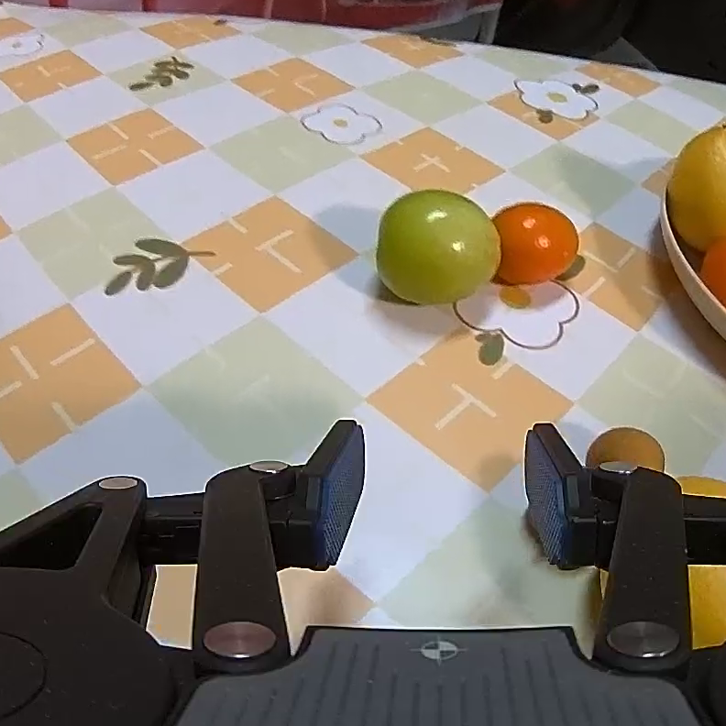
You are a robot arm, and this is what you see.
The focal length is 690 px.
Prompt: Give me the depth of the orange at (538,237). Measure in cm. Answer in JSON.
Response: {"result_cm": 27.9}

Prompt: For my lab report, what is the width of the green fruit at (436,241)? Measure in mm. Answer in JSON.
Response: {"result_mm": 46}

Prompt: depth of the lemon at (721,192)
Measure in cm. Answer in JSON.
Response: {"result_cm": 29.7}

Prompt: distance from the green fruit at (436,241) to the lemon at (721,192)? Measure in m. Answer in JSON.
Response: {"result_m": 0.141}

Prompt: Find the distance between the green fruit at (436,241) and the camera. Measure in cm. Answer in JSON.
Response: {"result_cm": 25.1}

